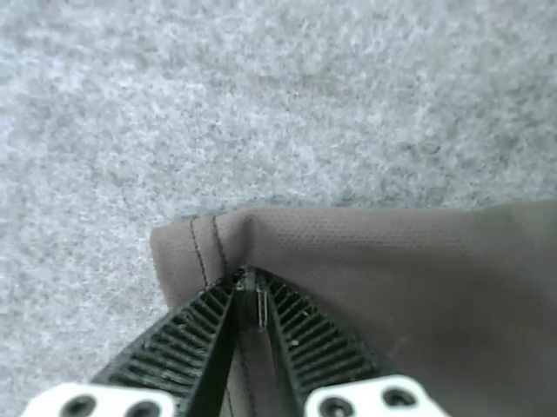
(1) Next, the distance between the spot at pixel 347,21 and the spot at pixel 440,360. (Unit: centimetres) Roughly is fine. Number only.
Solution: 10
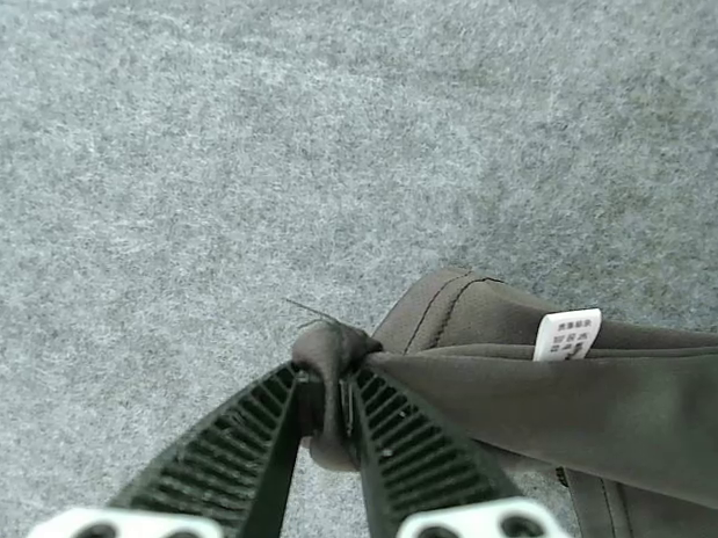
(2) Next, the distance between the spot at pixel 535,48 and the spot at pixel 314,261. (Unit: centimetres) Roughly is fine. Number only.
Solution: 11
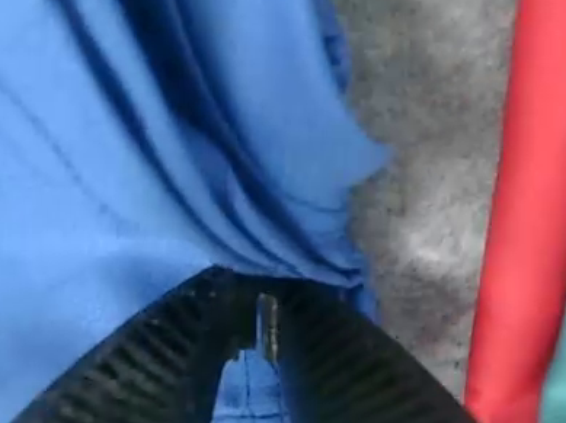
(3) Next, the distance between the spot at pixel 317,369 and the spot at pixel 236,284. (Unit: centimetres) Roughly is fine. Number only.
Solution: 3
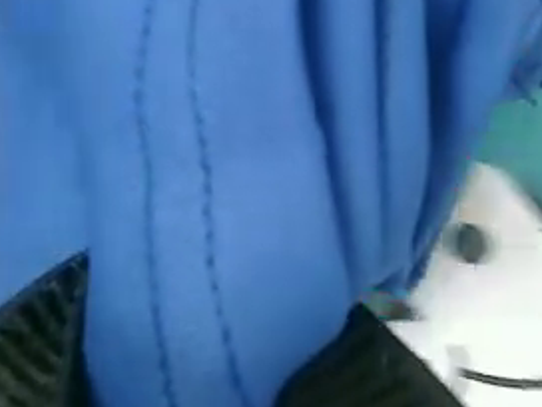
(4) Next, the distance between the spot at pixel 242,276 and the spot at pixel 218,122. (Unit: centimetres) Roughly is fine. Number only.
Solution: 2
